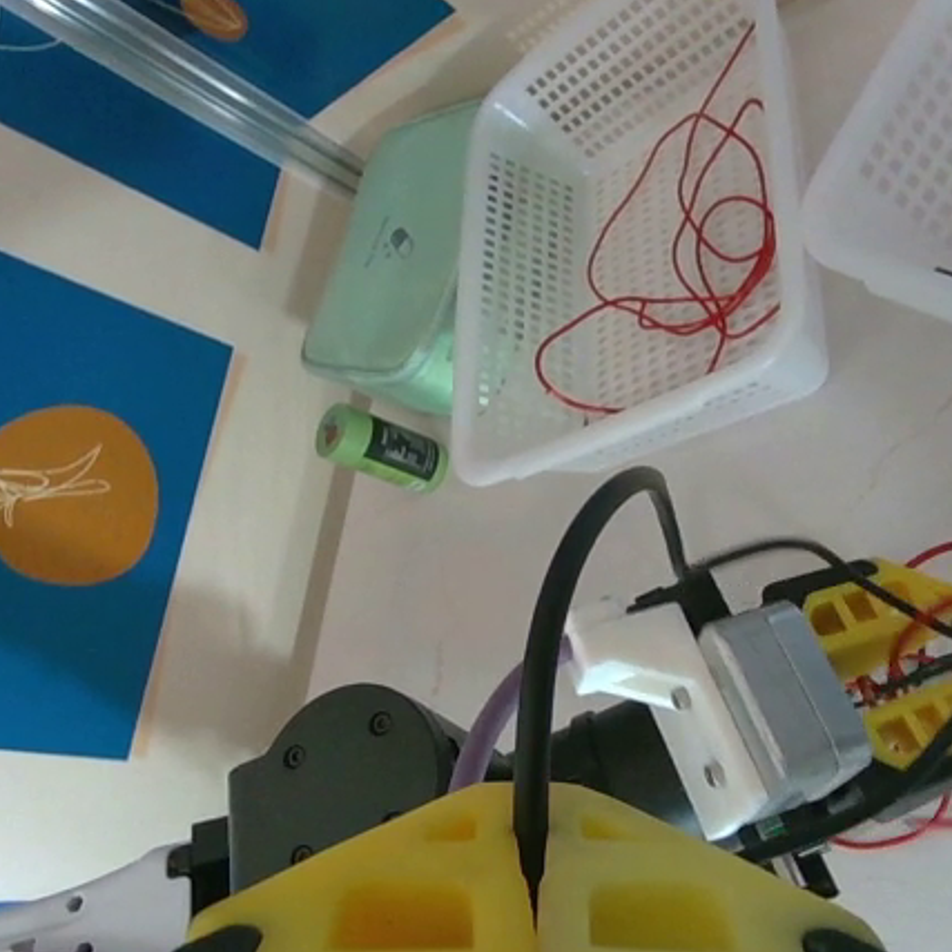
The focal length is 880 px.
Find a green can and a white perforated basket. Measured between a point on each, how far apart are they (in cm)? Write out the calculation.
Green can: pixel (362, 442), depth ≈ 72.3 cm
White perforated basket: pixel (571, 125), depth ≈ 69.7 cm
Difference in the image plane ≈ 30.4 cm
Depth difference = 72.3 - 69.7 = 2.6 cm
Straight-line distance = √(difference in the image plane² + depth difference²) = √(30.4² + 2.6²) = 30.5 cm
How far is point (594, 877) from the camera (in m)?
0.071
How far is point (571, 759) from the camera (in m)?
0.279
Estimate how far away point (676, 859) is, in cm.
7.4
